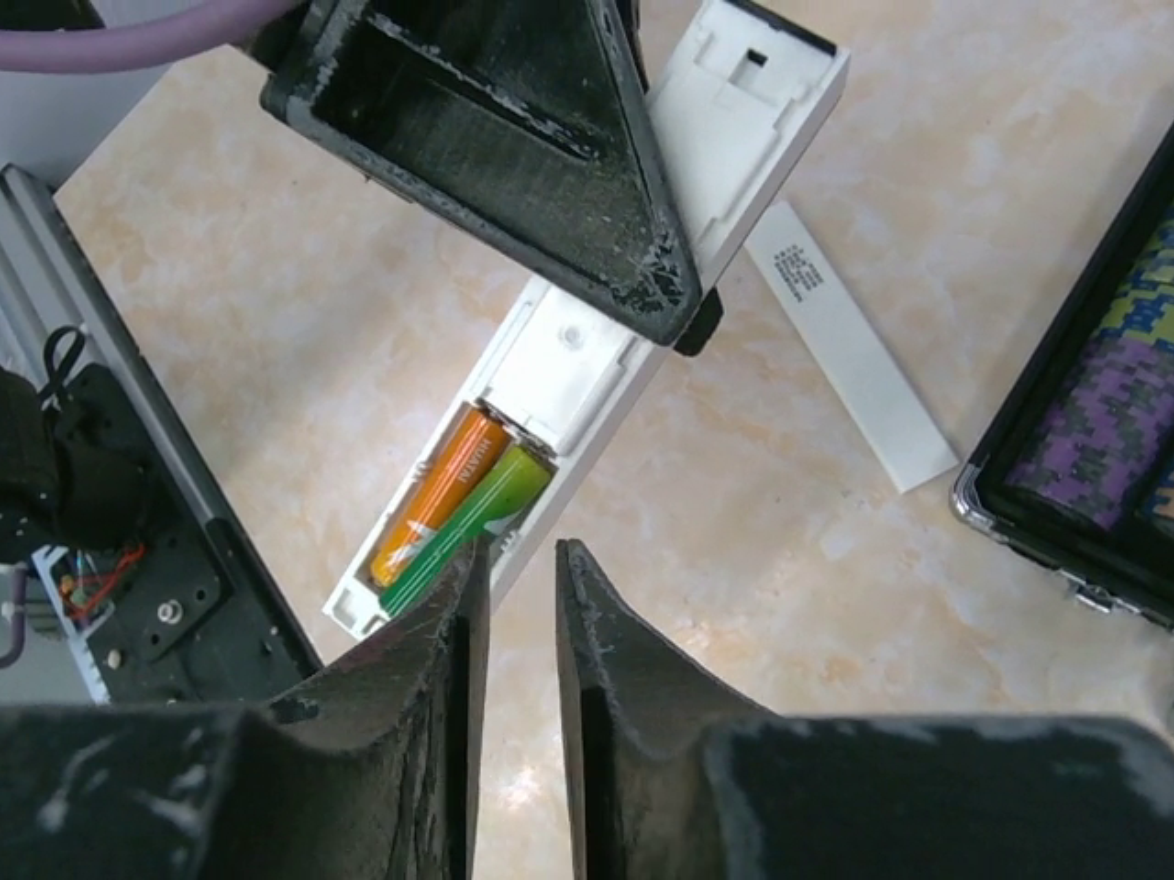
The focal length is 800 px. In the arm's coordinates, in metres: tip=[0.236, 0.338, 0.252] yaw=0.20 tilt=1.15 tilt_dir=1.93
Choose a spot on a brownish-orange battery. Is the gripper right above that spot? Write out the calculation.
Brownish-orange battery: pixel (476, 448)
Where the gripper would land: (702, 612)
Gap right in the picture ~ -0.012 m
Gap up in the picture ~ 0.023 m
Picture right, in the arm's axes = (cos(yaw), sin(yaw)) = (cos(0.20), sin(0.20)) = (0.980, 0.199)
Picture up, in the arm's axes = (-sin(yaw), cos(yaw)) = (-0.199, 0.980)
Move = gap right * picture right + gap up * picture up = -0.012 * (0.980, 0.199) + 0.023 * (-0.199, 0.980) = (-0.016, 0.020) m
Target = tip + move = (0.236, 0.338) + (-0.016, 0.020) = (0.220, 0.358) m
Distance to move = sqrt((-0.016)**2 + 0.020**2) = 0.026 m
Lined up (within 0.02 m)? 0.026 >= 0.02, so no
